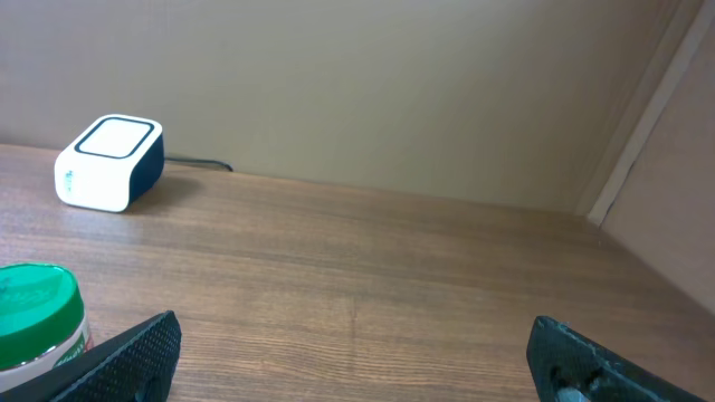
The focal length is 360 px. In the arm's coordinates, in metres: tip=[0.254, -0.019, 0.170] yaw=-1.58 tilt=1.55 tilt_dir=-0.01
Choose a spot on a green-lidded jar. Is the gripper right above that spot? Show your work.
Green-lidded jar: pixel (46, 336)
Where the gripper would land: below the picture
Offset right in the picture ~ -0.158 m
Offset up in the picture ~ 0.078 m
Picture right, in the arm's axes = (cos(yaw), sin(yaw)) = (cos(-1.58), sin(-1.58)) = (-0.009, -1.000)
Picture up, in the arm's axes = (-sin(yaw), cos(yaw)) = (1.000, -0.009)
Move = offset right * picture right + offset up * picture up = -0.158 * (-0.009, -1.000) + 0.078 * (1.000, -0.009) = (0.079, 0.157) m
Target = tip + move = (0.254, -0.019) + (0.079, 0.157) = (0.333, 0.138) m
Distance to move = sqrt(0.079**2 + 0.157**2) = 0.176 m
Lined up (within 0.02 m)? 0.176 >= 0.02, so no
